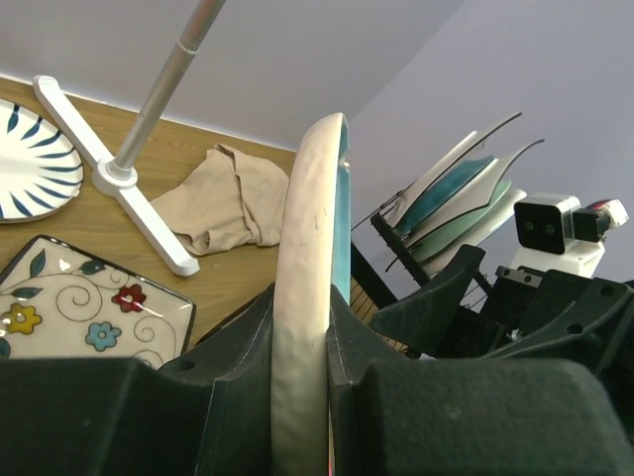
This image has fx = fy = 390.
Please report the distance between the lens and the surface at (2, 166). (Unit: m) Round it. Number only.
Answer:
0.48
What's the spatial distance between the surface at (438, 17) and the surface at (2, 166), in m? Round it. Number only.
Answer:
0.84
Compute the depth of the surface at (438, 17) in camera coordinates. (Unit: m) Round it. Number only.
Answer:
0.83
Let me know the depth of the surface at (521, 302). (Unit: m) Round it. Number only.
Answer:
0.30
